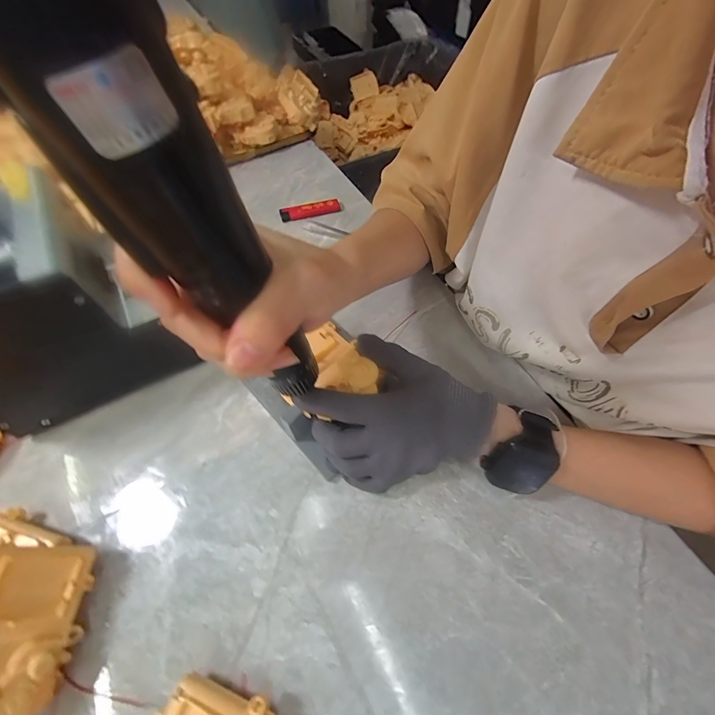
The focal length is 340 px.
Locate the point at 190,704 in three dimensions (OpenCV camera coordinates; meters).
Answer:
(-0.097, 0.201, 0.197)

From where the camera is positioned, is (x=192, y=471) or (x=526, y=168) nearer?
(x=526, y=168)

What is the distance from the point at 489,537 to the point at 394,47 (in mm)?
1134

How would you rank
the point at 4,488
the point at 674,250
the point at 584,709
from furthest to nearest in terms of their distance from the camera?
the point at 4,488, the point at 584,709, the point at 674,250

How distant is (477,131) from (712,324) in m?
0.190

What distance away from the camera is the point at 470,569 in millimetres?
254

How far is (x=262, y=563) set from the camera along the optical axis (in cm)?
25.6

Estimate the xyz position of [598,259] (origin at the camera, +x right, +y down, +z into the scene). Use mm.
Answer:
(150, -61, 212)

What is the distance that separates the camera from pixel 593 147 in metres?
0.181

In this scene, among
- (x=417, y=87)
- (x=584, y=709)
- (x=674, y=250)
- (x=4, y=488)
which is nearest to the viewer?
(x=674, y=250)

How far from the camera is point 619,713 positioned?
21.7 centimetres

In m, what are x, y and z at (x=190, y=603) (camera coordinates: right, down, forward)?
(-0.119, 0.175, 0.243)

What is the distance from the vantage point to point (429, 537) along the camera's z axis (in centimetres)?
26.5

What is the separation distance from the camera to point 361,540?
264 millimetres

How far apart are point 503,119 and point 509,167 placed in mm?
34

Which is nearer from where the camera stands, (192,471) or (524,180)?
(524,180)

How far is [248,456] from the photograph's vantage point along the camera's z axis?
29.7 centimetres

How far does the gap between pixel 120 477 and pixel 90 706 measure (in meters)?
0.144

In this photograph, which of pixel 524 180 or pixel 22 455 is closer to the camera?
pixel 524 180

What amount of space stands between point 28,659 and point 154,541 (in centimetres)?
8.1

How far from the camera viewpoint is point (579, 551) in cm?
26.0

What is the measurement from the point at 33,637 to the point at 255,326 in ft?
0.826

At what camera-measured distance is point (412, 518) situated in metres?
0.272
